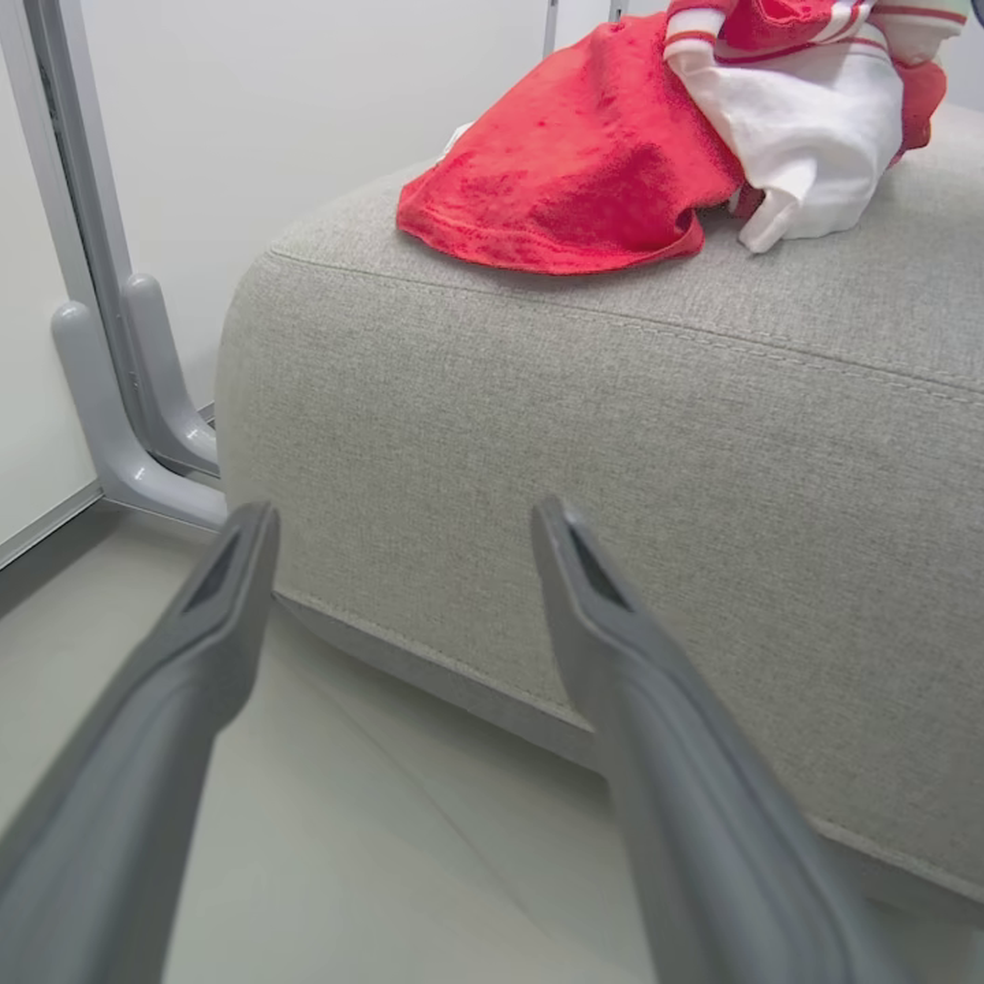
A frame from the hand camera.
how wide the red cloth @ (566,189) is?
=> Looks like 12.7 centimetres.
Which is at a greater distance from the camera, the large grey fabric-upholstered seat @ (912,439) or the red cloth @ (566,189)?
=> I think the red cloth.
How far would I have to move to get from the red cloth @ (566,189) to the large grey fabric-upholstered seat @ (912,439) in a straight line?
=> 16.3 centimetres
